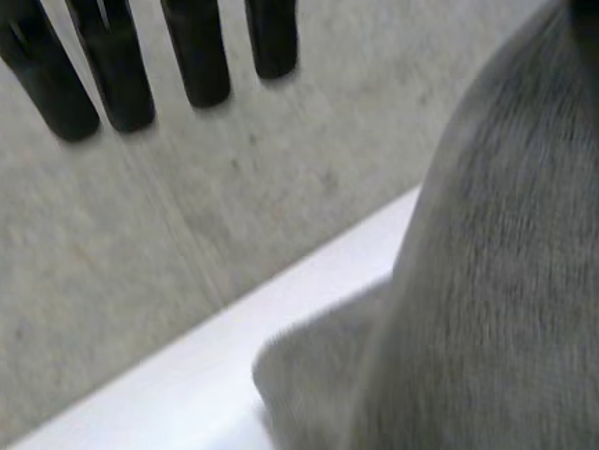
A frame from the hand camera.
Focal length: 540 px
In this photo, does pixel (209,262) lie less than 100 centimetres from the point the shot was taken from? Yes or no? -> yes
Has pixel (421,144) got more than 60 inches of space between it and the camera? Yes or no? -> no
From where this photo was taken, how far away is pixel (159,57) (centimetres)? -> Somewhere near 63.1 centimetres.
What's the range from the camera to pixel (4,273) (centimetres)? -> 55.4 centimetres, roughly.
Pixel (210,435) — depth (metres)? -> 0.422 metres, roughly.
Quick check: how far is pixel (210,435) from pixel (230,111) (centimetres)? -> That's roughly 39.6 centimetres.
